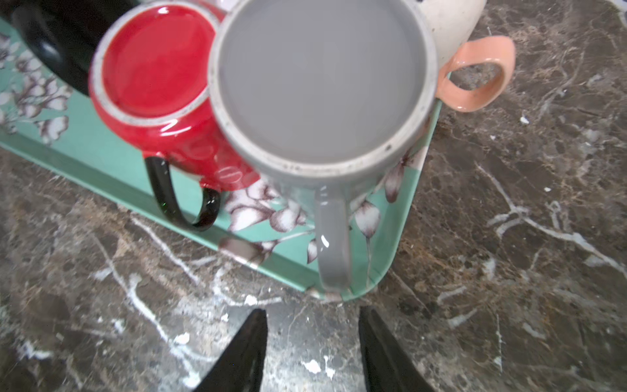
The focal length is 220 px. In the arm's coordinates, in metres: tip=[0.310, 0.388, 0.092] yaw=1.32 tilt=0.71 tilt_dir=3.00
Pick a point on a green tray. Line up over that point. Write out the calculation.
Green tray: at (85, 136)
Spot straight below the gripper: (318, 294)
Offset right in the picture ~ -0.217 m
Offset up in the picture ~ 0.124 m
Picture right, in the arm's axes = (cos(yaw), sin(yaw)) = (cos(1.32), sin(1.32)) = (0.248, 0.969)
Picture up, in the arm's axes = (-sin(yaw), cos(yaw)) = (-0.969, 0.248)
Move = offset right * picture right + offset up * picture up = -0.217 * (0.248, 0.969) + 0.124 * (-0.969, 0.248) = (-0.174, -0.180) m
Target = tip + move = (0.310, 0.388) + (-0.174, -0.180) = (0.136, 0.208) m
Length of the move = sqrt((-0.174)**2 + (-0.180)**2) = 0.250 m
Already lined up (within 0.02 m)? 0.250 >= 0.02, so no
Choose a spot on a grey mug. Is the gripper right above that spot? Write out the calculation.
Grey mug: at (322, 81)
Spot straight below the gripper: (318, 294)
Offset right in the picture ~ 0.008 m
Offset up in the picture ~ 0.077 m
Picture right, in the arm's axes = (cos(yaw), sin(yaw)) = (cos(1.32), sin(1.32)) = (0.248, 0.969)
Picture up, in the arm's axes = (-sin(yaw), cos(yaw)) = (-0.969, 0.248)
Move = offset right * picture right + offset up * picture up = 0.008 * (0.248, 0.969) + 0.077 * (-0.969, 0.248) = (-0.073, 0.027) m
Target = tip + move = (0.310, 0.388) + (-0.073, 0.027) = (0.237, 0.415) m
Length of the move = sqrt((-0.073)**2 + 0.027**2) = 0.078 m
Lined up (within 0.02 m)? 0.078 >= 0.02, so no
